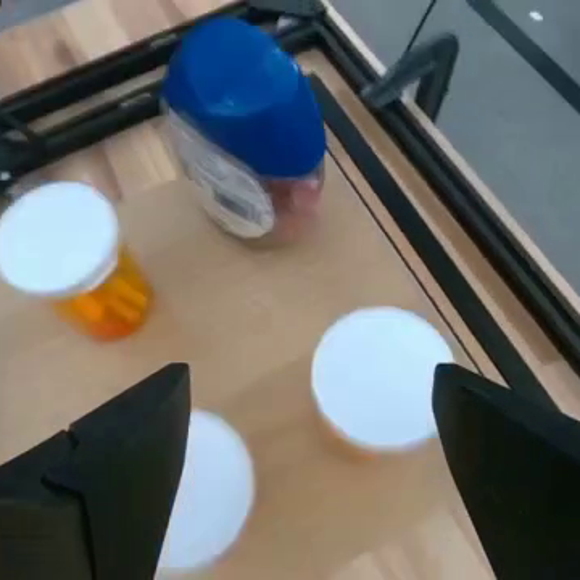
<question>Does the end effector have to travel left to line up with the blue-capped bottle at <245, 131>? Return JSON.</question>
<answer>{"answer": true}</answer>
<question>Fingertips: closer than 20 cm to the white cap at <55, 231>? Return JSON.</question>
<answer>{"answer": true}</answer>
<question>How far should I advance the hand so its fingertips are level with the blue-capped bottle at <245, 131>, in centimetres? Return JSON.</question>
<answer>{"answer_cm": 9.4}</answer>
